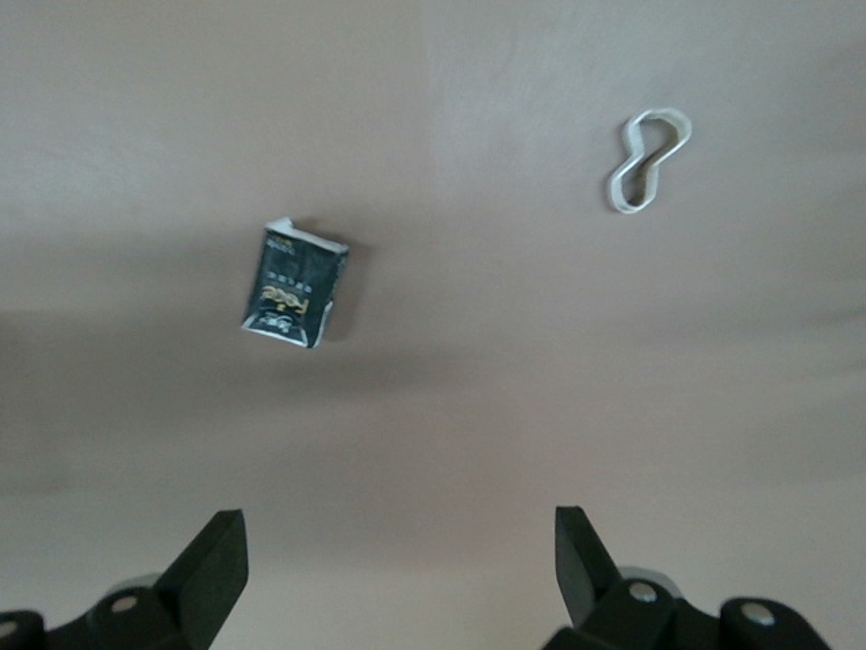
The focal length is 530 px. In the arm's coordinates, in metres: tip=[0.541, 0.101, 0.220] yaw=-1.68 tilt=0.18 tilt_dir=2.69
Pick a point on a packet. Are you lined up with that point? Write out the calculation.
Packet: pixel (295, 286)
Spot straight below the gripper: (436, 323)
Gap right in the picture ~ -0.093 m
Gap up in the picture ~ 0.032 m
Picture right, in the arm's axes = (cos(yaw), sin(yaw)) = (cos(-1.68), sin(-1.68)) = (-0.109, -0.994)
Picture up, in the arm's axes = (-sin(yaw), cos(yaw)) = (0.994, -0.109)
Move = gap right * picture right + gap up * picture up = -0.093 * (-0.109, -0.994) + 0.032 * (0.994, -0.109) = (0.042, 0.089) m
Goal = tip + move = (0.541, 0.101) + (0.042, 0.089) = (0.583, 0.190) m
Length of the move = sqrt(0.042**2 + 0.089**2) = 0.098 m
Lined up (within 0.02 m)? 0.098 >= 0.02, so no
